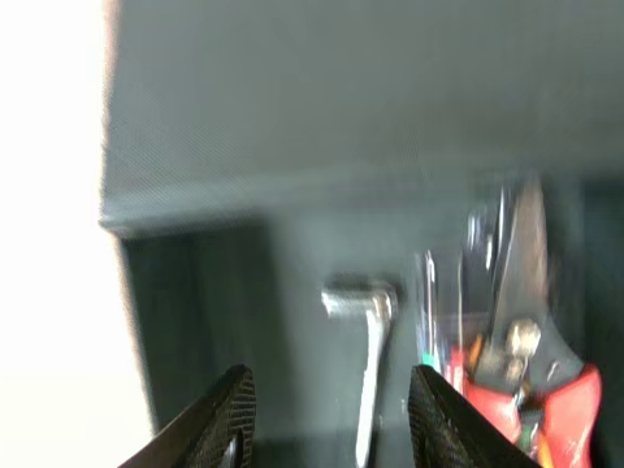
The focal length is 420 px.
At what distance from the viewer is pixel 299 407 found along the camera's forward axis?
224 millimetres

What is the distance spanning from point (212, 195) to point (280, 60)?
1.89 inches

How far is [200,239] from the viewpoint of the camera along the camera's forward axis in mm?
213

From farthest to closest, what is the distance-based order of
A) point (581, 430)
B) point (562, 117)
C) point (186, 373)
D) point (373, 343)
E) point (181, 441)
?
point (373, 343) → point (186, 373) → point (581, 430) → point (562, 117) → point (181, 441)

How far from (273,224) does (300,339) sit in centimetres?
6.1

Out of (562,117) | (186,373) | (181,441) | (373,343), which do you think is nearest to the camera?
(181,441)

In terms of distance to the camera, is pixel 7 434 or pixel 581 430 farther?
pixel 7 434

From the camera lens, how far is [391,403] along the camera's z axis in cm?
22.0

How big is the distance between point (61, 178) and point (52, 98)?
0.127ft

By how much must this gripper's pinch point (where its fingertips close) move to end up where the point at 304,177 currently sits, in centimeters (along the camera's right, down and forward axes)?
(-0.7, -5.1, 3.3)

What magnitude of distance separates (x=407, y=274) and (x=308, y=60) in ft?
0.385

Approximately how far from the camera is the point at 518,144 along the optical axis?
0.121m

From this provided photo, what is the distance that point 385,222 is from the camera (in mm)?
207

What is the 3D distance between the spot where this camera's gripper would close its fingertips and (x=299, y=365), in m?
0.131

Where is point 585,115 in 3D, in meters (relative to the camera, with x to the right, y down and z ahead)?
(0.081, -0.035, 0.119)

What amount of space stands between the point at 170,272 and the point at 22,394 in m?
0.130

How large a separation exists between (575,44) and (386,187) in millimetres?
73

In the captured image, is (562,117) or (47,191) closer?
(562,117)

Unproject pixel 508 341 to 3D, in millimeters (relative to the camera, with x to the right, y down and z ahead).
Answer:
(74, 40, 153)

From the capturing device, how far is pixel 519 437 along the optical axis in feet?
0.503

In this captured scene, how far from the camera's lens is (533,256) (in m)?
0.149

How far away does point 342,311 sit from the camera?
8.46 inches

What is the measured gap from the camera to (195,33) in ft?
0.474

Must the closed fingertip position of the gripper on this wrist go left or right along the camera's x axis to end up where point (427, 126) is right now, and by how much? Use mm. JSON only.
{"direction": "right", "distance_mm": 30}

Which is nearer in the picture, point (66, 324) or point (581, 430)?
point (581, 430)

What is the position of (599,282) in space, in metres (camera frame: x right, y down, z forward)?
(0.133, 0.023, 0.186)

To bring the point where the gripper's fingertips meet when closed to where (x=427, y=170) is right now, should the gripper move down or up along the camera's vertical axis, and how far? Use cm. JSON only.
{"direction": "up", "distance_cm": 5.3}
